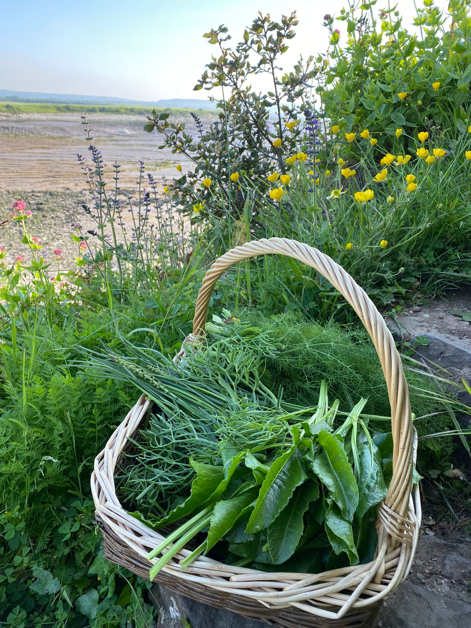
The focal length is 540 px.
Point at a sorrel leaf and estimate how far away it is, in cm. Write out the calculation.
Location: (336, 474)
Endpoints: (321, 431), (352, 520)
Size in pixels = sqrt((352 - 321)**2 + (520 - 431)**2) = 94 px
Real size ~ 9.0 cm
Depth = focal length * real size / size in pixels = 540 * 9.0 / 94 = 51.7 cm
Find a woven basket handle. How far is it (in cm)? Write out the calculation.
Location: (372, 328)
Endpoints: (255, 241), (411, 486)
Size in pixels = sqrt((411 - 255)**2 + (486 - 241)**2) = 290 px
Real size ~ 28.9 cm
Depth = focal length * real size / size in pixels = 540 * 28.9 / 290 = 53.8 cm
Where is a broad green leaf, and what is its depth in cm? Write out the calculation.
Location: (196, 495)
Endpoints: (152, 527), (222, 468)
Size in pixels = sqrt((222 - 152)**2 + (527 - 468)**2) = 92 px
Real size ~ 9.6 cm
Depth = focal length * real size / size in pixels = 540 * 9.6 / 92 = 56.3 cm
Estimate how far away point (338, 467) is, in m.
0.520
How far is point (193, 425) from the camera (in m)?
0.663
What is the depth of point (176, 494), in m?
0.652
